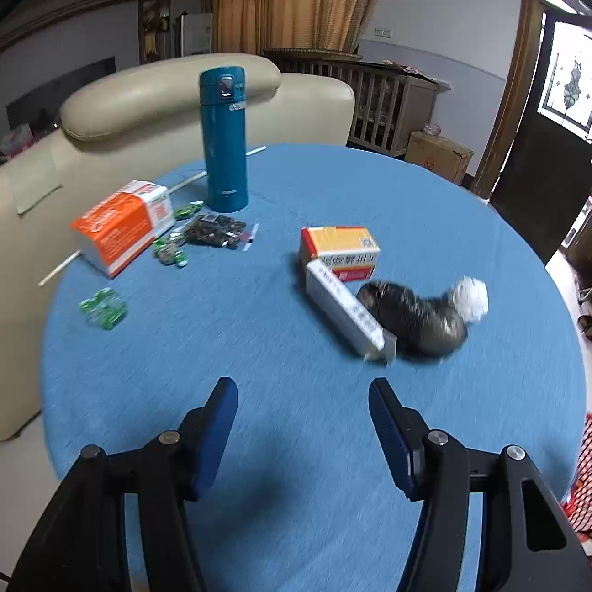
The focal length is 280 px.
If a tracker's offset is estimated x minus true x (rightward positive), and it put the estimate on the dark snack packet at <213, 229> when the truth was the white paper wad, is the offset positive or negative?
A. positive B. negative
B.
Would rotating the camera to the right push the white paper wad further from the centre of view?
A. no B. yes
A.
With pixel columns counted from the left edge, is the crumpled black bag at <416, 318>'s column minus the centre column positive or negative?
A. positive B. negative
A.
